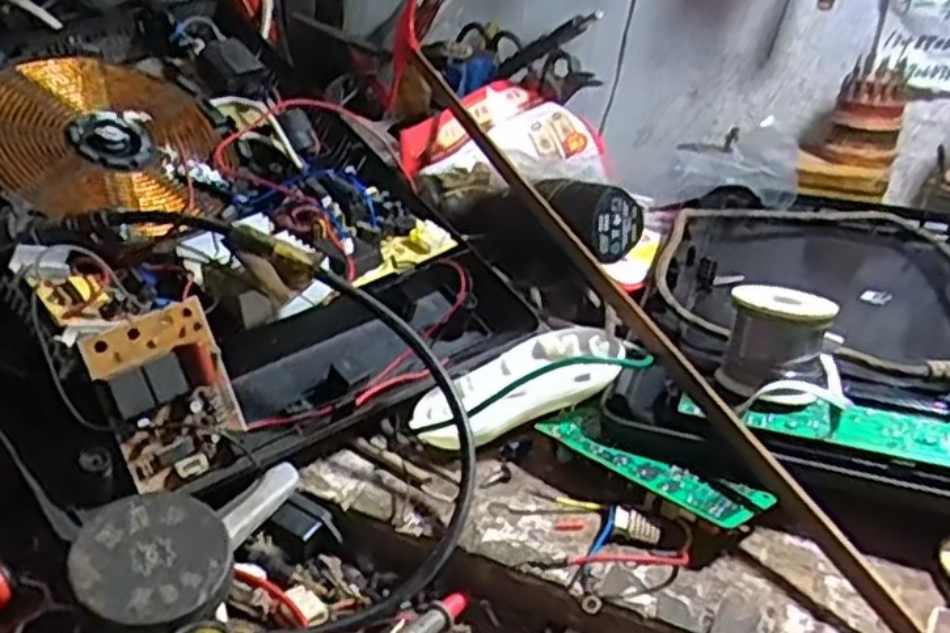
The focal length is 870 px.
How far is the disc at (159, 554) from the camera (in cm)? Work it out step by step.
Opposite edges: (66, 563), (233, 563)
True size ≈ 6.4 cm
Apparent size = 233 - 66 = 167 px
Distance = focal length × true size / apparent size = 870 × 6.4 / 167 = 33.3 cm
